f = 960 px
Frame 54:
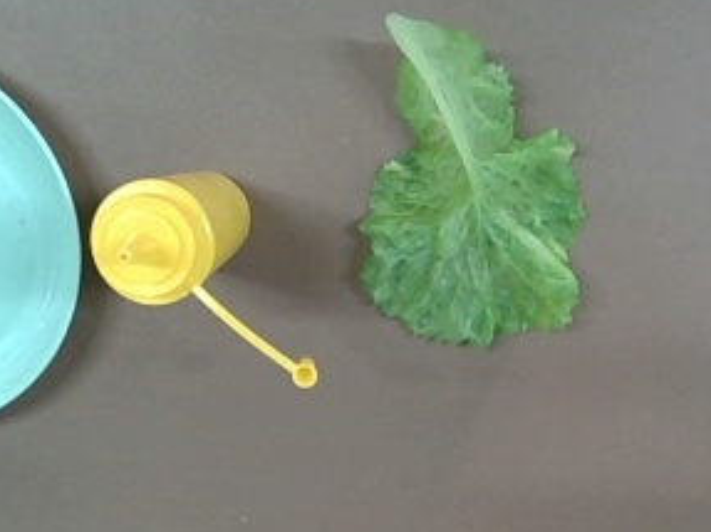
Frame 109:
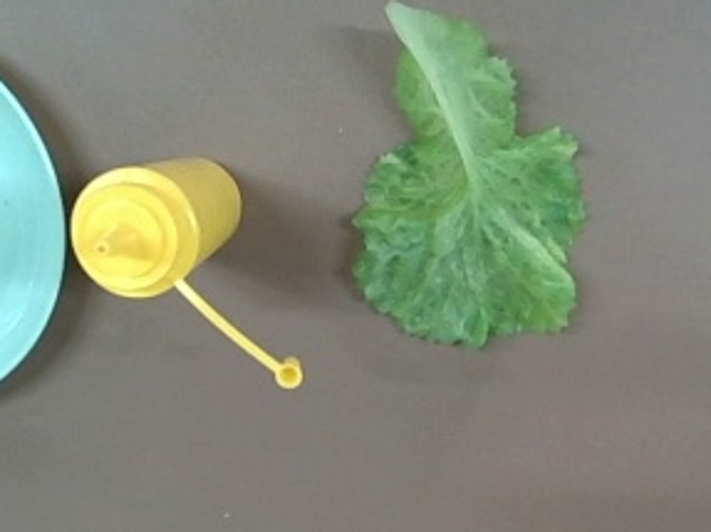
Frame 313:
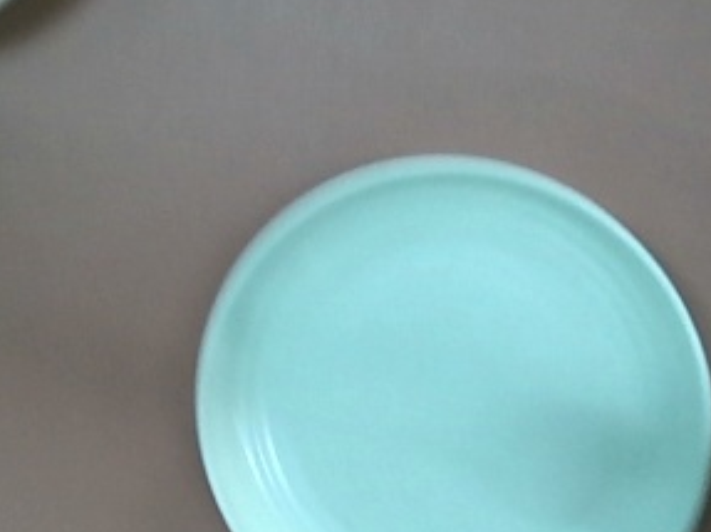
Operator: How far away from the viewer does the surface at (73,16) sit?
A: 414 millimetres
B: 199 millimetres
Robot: A
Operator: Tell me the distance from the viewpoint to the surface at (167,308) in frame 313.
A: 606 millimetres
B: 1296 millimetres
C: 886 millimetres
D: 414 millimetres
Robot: D
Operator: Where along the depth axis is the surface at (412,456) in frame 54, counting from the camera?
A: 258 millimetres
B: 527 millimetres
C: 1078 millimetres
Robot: B
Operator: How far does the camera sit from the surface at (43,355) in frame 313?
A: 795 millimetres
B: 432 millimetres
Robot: B
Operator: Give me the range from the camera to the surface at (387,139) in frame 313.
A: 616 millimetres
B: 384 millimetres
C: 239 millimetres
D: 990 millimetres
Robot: B
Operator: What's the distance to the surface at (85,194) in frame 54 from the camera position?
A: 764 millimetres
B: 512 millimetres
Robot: B
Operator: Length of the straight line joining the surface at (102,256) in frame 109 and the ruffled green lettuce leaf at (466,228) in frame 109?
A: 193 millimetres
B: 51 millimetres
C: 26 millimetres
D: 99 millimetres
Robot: A
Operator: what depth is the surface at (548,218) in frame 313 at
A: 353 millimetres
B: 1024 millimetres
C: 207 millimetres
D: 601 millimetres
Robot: A
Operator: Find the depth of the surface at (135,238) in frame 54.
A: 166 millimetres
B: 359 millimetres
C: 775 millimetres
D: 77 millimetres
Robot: B
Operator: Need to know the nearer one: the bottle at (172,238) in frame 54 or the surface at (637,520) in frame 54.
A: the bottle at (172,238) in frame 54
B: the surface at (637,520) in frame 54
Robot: A
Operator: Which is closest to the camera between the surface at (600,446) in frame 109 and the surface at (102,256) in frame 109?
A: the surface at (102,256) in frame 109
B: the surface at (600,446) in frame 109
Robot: A
